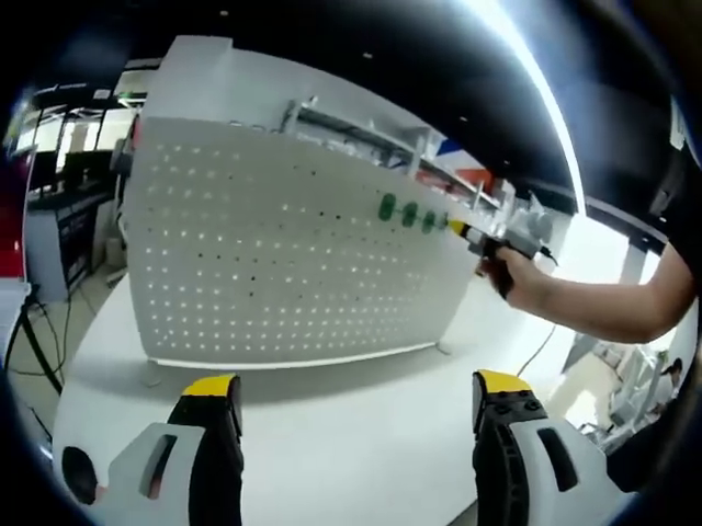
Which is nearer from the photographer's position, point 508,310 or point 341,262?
point 341,262

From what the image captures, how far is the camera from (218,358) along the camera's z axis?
1.050 ft

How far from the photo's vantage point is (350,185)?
1.020 ft

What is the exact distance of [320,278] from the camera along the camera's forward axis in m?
0.35

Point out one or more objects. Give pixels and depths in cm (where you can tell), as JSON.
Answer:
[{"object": "white table", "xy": [329, 437], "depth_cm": 27.4}, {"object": "white perforated mounting plate", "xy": [285, 252], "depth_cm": 30.8}, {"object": "cable", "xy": [34, 374]}]

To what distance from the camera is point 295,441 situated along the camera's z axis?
9.94 inches

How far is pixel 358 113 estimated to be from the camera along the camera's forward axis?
2495mm

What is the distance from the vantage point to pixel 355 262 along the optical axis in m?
0.37

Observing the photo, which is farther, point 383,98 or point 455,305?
point 383,98

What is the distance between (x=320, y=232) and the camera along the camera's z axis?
320 mm

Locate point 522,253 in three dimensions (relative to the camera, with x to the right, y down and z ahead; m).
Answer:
(0.257, -0.021, 0.288)

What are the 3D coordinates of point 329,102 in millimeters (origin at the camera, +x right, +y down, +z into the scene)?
(-296, -1993, 2292)

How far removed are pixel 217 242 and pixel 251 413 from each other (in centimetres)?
24.9

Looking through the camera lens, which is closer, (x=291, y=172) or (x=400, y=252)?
(x=291, y=172)

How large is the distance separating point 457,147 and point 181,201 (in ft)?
13.83

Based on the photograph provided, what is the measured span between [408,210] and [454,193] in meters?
3.66

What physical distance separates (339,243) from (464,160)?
4.20m

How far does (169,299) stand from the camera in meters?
0.25
